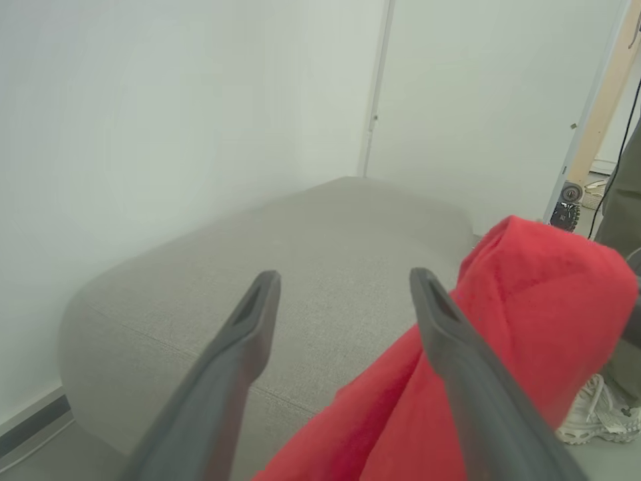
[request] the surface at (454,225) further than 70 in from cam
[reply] No
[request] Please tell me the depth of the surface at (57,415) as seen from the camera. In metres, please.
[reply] I'd say 0.651 m.
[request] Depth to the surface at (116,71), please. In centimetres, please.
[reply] Maybe 58.4 cm.
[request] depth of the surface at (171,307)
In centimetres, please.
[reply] It's 43.0 cm away.
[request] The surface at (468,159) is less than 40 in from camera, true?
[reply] No
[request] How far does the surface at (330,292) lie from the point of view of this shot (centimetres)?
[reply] That's 47.0 cm.
